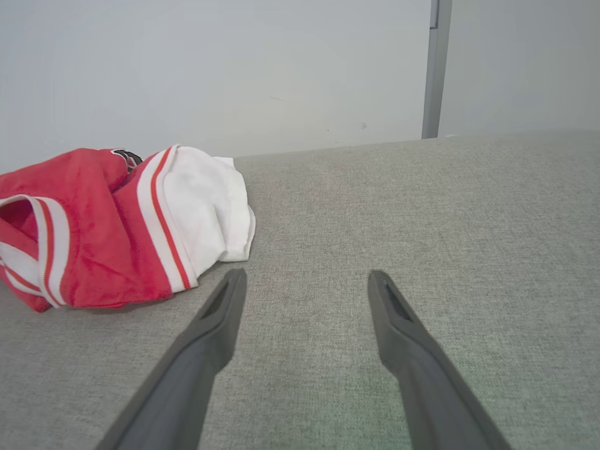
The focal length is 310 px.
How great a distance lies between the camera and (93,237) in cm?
19.1

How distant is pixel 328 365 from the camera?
0.147 m

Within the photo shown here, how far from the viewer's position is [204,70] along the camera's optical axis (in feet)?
1.714

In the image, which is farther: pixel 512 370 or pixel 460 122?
pixel 460 122

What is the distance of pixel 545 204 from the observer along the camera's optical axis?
22.2 cm

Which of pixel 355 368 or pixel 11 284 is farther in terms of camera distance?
pixel 11 284

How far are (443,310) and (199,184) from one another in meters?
0.190

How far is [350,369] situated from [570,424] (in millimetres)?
88

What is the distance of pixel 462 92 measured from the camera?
0.549 meters

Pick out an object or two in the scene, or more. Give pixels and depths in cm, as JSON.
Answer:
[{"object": "vertical metal strip", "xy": [434, 68], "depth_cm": 52.7}, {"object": "garment", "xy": [60, 238], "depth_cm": 18.9}, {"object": "pale wall", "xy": [217, 63], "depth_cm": 51.4}]

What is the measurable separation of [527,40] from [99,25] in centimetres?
69.8

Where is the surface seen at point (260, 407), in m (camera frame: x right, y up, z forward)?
(-0.018, -0.081, 0.137)

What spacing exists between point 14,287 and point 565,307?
1.083 feet

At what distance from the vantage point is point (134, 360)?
0.539 ft

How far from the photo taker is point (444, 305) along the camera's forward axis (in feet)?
0.538

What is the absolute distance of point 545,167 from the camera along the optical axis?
0.868ft

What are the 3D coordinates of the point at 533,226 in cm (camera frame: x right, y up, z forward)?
(15.6, -0.1, 20.3)

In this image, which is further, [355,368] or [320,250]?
[320,250]
